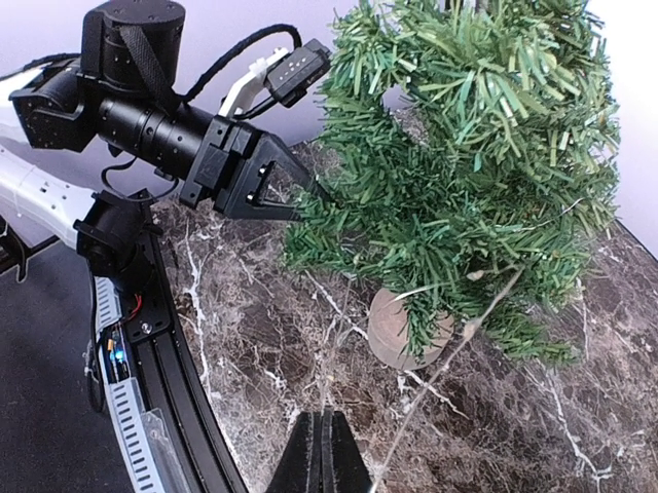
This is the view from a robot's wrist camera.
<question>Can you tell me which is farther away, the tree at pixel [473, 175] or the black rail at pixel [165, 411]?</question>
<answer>The black rail</answer>
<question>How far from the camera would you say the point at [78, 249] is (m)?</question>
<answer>0.350 m</answer>
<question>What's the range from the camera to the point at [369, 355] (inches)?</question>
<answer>15.3 in</answer>
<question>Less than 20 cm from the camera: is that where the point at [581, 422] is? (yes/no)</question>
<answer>No</answer>
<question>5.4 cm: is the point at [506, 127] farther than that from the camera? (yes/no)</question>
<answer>Yes</answer>
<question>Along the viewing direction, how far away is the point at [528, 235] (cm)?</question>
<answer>17.5 cm</answer>
